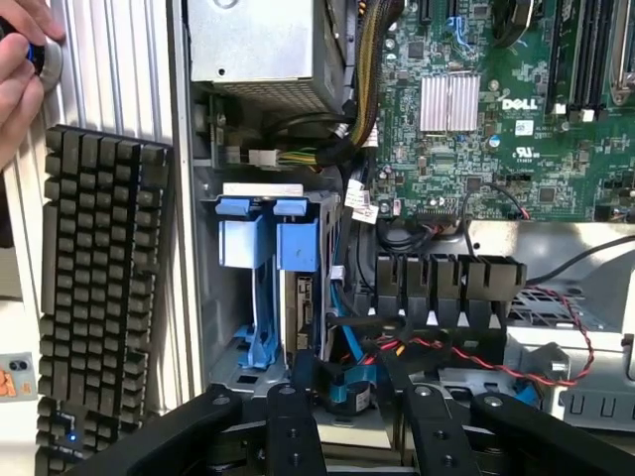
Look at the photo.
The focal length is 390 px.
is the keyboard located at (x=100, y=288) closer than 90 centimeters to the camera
yes
